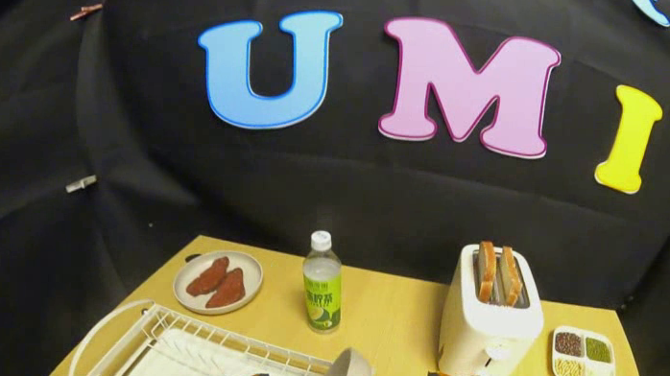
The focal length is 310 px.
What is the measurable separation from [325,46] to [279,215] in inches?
18.22

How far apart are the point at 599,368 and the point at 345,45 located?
845mm

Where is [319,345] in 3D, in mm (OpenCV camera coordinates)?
(-30, 294, 455)

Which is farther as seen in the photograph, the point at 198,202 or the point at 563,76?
the point at 198,202

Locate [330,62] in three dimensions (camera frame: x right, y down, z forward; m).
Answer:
(-0.013, -0.295, 0.594)

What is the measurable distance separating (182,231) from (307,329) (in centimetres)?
59.4

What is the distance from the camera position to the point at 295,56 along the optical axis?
1.978 ft

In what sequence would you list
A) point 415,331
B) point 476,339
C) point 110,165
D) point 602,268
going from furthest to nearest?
point 110,165 > point 602,268 > point 415,331 > point 476,339

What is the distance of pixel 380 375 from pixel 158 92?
34.48 inches

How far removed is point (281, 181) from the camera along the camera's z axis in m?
0.727

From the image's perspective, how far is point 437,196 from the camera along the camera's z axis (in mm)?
651

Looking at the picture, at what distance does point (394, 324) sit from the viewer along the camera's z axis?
50.0 centimetres

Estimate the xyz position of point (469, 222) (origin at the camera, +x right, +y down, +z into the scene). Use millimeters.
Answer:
(299, 77, 654)

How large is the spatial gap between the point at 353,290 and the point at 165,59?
2.583 ft

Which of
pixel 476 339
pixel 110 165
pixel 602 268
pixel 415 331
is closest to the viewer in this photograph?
pixel 476 339

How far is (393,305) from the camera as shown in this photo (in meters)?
0.551

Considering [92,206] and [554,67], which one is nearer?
[554,67]

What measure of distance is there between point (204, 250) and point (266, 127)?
1.233 feet

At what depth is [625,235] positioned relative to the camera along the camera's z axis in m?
0.558

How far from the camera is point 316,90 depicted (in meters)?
0.625

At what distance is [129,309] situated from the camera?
0.502 metres

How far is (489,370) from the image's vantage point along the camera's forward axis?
331 millimetres

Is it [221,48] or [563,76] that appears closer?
[563,76]
